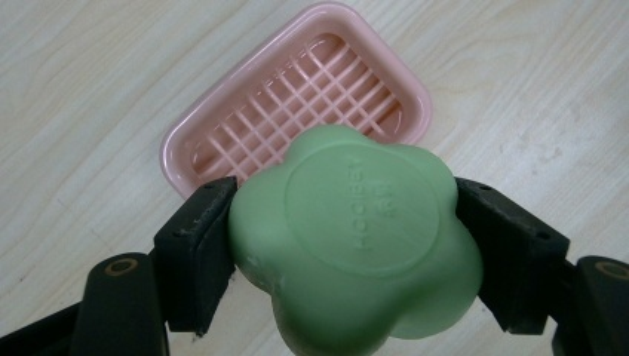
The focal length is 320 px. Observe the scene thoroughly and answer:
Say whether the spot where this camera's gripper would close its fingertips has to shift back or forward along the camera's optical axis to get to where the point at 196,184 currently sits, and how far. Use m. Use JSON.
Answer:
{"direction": "forward", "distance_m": 0.044}

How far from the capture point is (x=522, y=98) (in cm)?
18.9

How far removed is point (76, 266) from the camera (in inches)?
7.26

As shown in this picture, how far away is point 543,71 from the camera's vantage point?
0.620 feet

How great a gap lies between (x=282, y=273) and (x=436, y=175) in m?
0.05

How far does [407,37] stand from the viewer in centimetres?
18.8

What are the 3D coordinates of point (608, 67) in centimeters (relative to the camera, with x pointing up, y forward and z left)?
(6.6, 19.0, -17.4)

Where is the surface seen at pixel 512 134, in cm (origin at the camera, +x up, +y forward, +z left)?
(2.6, 18.8, -11.6)

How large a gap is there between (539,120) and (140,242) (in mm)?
244

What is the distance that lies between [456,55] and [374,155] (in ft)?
0.47

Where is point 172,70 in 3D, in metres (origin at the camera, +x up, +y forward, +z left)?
(0.063, 0.186, 0.083)

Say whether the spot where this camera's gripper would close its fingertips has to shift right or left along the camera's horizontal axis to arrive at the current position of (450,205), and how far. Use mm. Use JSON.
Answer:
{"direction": "right", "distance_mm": 26}

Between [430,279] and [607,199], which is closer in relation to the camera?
[430,279]

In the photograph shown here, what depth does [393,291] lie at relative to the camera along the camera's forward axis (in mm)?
70

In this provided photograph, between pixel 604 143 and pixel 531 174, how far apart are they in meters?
0.05

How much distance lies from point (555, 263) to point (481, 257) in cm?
1.6

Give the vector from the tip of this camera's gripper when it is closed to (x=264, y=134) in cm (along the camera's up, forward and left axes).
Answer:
(3.2, 6.3, 3.7)

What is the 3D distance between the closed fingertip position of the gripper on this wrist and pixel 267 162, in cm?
7.3

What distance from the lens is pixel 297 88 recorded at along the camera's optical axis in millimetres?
179

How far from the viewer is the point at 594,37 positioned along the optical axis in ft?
0.62

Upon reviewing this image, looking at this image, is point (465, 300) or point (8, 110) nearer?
point (465, 300)

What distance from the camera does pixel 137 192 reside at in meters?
0.18

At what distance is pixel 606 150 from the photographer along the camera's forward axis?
0.19m

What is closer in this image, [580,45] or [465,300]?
[465,300]

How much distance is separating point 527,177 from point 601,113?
59 millimetres
